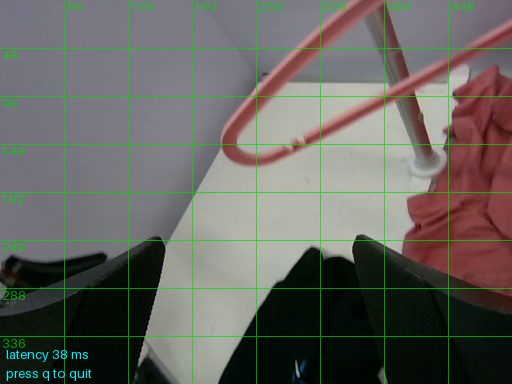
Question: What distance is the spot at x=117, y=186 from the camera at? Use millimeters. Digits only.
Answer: 738

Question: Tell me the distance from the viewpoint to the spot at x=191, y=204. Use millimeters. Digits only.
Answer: 824

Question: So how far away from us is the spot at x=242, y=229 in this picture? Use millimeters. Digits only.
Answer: 685

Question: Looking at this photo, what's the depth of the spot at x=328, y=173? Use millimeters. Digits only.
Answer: 621

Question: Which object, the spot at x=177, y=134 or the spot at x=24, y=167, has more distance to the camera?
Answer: spot at x=177, y=134

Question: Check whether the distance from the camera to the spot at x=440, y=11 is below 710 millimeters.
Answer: yes

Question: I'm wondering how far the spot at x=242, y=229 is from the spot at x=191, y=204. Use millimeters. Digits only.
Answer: 200

